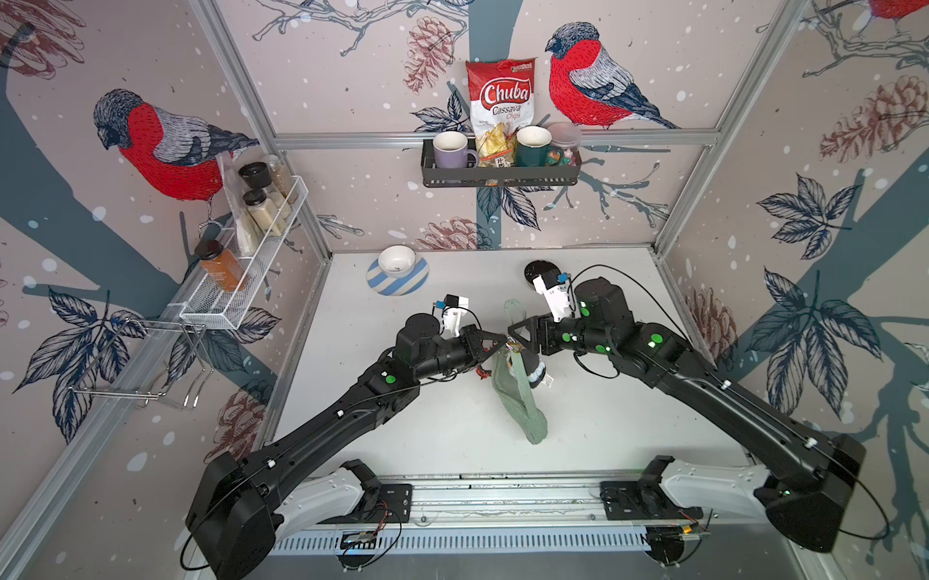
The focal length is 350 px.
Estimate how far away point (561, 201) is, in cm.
117.0
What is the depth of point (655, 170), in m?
1.076
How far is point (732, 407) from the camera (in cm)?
44.1
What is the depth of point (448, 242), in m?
1.259
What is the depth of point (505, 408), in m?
0.768
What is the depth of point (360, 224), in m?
1.196
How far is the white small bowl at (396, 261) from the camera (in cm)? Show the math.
Actual size ≈ 12.0 cm
Endpoints: (378, 261), (415, 261)
Size in the image = 415 - 378 = 37 px
Depth = focal length * actual size / size in the image = 350 * 12.0 / 37 = 113.5 cm
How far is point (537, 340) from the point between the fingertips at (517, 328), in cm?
9.3
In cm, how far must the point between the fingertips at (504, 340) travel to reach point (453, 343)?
12.0
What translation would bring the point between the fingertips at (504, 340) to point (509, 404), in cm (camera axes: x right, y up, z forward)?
1.3, -14.1, 3.1
